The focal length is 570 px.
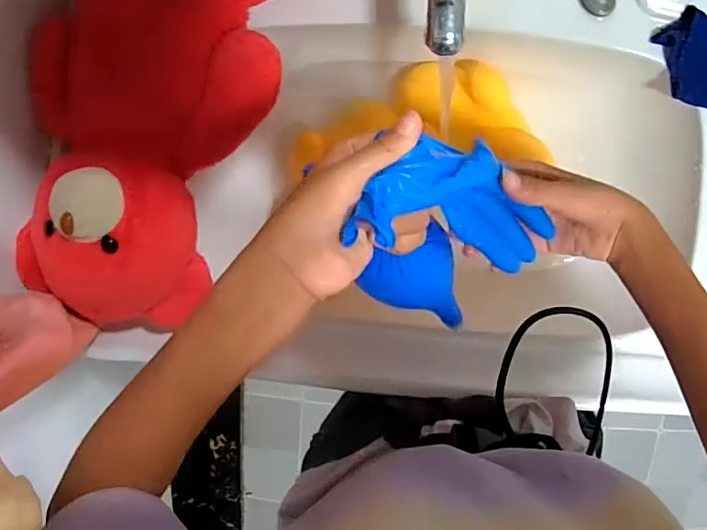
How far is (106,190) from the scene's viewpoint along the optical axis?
44.1cm

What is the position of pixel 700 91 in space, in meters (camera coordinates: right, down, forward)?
(0.327, -0.168, 0.442)

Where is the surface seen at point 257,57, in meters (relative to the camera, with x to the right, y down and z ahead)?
(-0.080, -0.173, 0.441)

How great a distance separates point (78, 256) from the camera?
1.479ft

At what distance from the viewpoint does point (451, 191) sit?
296mm

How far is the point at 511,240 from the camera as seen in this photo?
0.37m

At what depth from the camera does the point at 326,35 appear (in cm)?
58.9

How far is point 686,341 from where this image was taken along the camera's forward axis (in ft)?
1.03

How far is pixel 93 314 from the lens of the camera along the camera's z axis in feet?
1.55

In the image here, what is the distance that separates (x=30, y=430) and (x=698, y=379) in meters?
0.66

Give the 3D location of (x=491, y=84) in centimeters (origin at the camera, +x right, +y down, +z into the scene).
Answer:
(13.9, -18.5, 54.4)

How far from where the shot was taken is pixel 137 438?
0.29 m

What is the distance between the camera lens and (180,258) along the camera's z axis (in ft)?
1.63

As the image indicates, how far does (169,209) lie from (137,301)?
0.09 meters

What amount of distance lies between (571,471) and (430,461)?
0.09m
